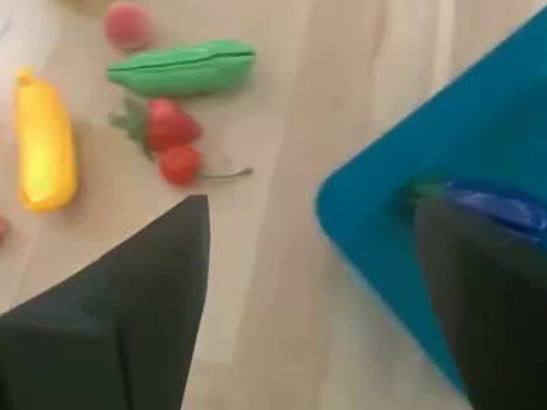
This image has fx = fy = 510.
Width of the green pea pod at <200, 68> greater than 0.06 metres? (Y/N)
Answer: N
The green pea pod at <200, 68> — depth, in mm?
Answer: Somewhere near 318 millimetres.
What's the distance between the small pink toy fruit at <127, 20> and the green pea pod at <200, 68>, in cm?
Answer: 7.2 centimetres
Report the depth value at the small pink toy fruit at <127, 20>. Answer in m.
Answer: Approximately 0.348 metres.
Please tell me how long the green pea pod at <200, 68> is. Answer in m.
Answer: around 0.090 metres
